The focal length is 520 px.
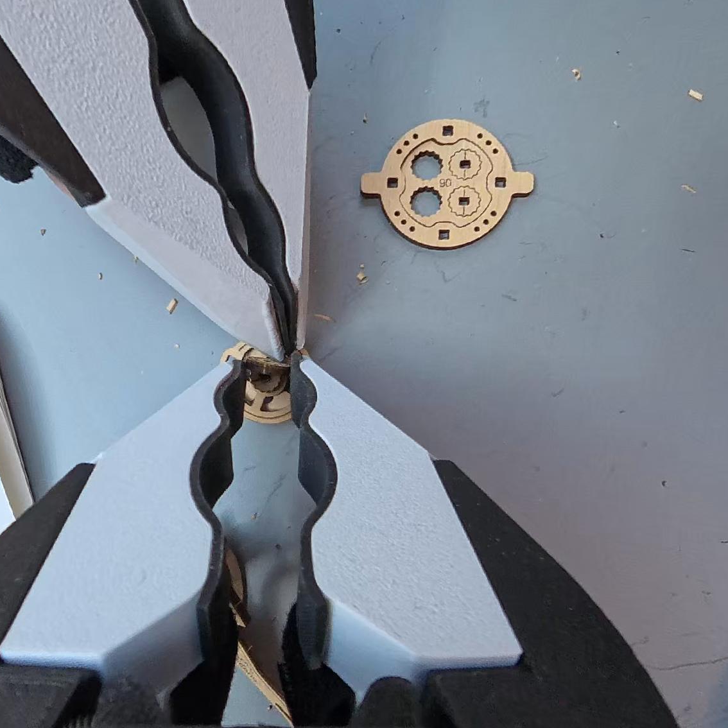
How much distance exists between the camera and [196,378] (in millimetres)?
166

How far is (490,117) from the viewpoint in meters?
0.185

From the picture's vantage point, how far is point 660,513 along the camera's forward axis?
16.8 cm

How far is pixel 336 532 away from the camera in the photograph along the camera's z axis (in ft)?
0.260

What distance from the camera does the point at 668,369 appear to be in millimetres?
175

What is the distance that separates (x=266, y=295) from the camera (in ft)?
0.422

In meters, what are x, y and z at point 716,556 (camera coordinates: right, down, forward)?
(0.098, 0.057, 0.167)

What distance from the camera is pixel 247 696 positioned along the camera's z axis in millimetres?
150

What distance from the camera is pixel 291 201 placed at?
0.131m

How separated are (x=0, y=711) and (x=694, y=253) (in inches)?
7.99

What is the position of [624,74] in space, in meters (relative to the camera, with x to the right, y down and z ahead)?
(0.077, -0.089, 0.189)

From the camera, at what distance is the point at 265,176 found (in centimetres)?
12.6

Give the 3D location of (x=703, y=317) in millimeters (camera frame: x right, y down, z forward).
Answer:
(97, -12, 178)
